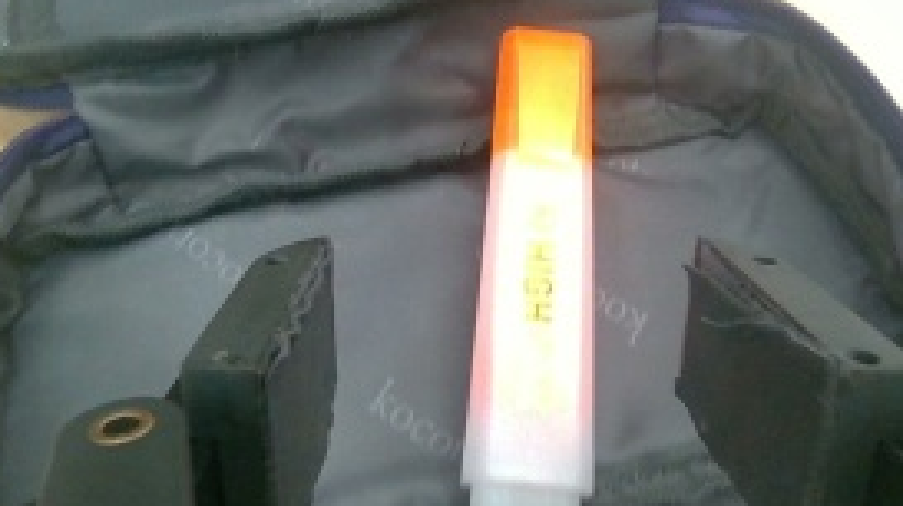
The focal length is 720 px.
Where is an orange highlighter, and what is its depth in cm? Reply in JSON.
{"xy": [530, 461], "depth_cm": 13.7}
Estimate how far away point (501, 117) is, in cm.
17.7
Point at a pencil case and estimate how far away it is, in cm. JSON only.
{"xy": [253, 28], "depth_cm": 17.9}
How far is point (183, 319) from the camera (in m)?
0.168
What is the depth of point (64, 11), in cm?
18.9
